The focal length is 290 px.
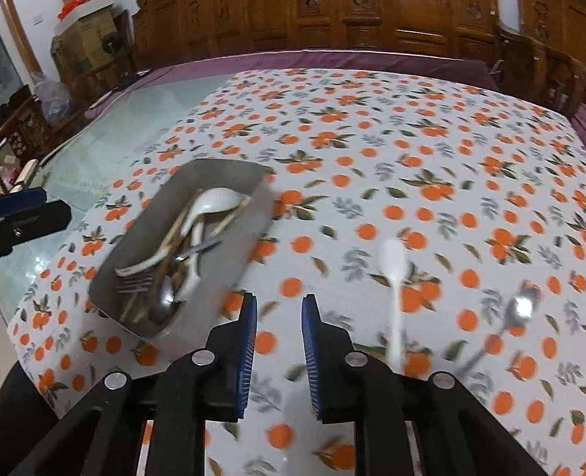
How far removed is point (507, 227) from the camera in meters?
0.257

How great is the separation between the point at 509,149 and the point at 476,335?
31.2cm

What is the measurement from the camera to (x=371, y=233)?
285mm

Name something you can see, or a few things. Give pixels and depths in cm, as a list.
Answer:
- metal teaspoon [514,315]: 19.6 cm
- white plastic spoon [392,277]: 24.9 cm

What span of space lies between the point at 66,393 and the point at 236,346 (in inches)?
11.65

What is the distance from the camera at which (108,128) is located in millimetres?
662

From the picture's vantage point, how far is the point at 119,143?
22.11 inches

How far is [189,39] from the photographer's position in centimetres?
130.5

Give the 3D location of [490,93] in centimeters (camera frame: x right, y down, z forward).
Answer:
(43.0, -30.7, 45.4)

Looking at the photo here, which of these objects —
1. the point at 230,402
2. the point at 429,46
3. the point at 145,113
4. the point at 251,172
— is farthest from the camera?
the point at 429,46

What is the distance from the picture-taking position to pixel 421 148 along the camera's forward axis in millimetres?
358

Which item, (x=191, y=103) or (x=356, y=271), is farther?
(x=191, y=103)

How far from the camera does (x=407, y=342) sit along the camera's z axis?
21.1cm

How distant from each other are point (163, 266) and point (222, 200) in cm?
9.9

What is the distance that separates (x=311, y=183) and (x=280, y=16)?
1.211 metres

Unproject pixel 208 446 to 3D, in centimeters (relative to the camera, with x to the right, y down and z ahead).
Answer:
(-6.5, 16.7, 17.8)

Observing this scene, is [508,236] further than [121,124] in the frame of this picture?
No

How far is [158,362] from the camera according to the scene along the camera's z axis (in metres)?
0.230
